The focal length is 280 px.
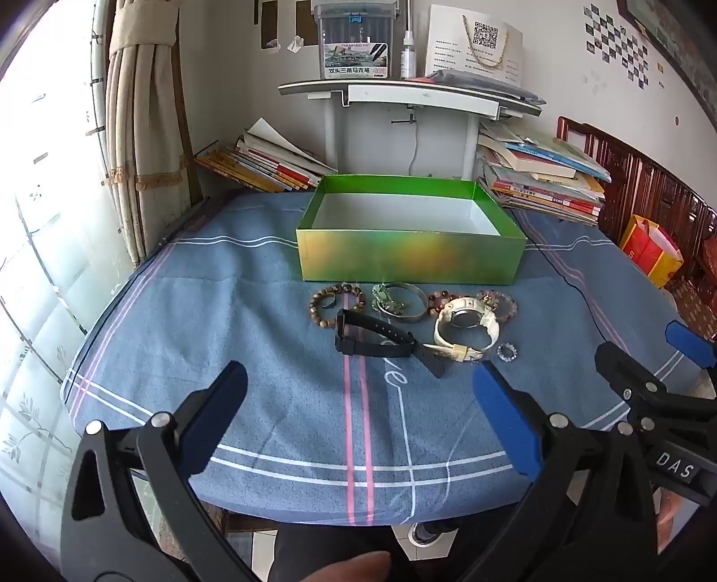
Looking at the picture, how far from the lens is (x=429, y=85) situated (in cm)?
33.5

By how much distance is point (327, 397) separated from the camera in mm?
220

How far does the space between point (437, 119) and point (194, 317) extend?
2.265 ft

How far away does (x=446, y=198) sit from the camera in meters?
0.465

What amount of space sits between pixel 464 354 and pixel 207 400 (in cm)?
21.8

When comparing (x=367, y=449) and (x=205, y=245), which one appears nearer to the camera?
(x=367, y=449)

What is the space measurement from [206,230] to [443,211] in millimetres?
442

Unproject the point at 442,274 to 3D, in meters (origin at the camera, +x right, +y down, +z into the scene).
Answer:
(0.102, -0.012, 0.325)

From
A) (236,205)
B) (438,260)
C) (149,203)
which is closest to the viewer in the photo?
(438,260)

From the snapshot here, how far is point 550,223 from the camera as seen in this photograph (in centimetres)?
47.4

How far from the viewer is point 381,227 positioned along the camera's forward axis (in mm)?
451

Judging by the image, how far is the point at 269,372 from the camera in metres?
0.237

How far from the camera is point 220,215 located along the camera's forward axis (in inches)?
19.88

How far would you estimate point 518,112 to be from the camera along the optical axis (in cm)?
36.5

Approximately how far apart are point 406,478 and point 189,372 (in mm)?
224

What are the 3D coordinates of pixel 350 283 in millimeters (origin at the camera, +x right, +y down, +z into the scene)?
(-10, -1, 338)

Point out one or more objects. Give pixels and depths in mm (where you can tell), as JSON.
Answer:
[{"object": "green box", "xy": [410, 257], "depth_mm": 310}, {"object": "metal bangle", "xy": [403, 300]}, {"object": "black watch", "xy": [380, 337], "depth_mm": 272}, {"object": "wooden bead bracelet", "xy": [319, 300]}, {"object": "white watch", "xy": [464, 324], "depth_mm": 274}]

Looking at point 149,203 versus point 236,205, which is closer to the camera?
point 149,203
